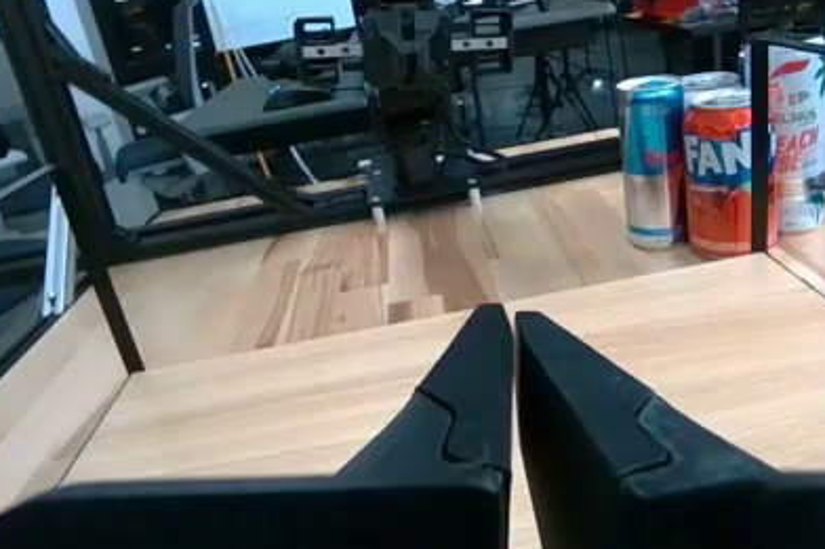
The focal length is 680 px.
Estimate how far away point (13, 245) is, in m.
0.794
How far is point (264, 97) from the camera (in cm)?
130.9
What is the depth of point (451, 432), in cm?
6.6
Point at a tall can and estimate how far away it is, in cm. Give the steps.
Position in the image: (647, 93)
Edge pixels: (649, 79), (660, 249)
Size in pixels = √((660 - 649)² + (249 - 79)²) = 170 px
Physical size ≈ 14.0 cm
Distance from the camera = focal length × physical size / size in pixels = 680 × 14.0 / 170 = 56.0 cm
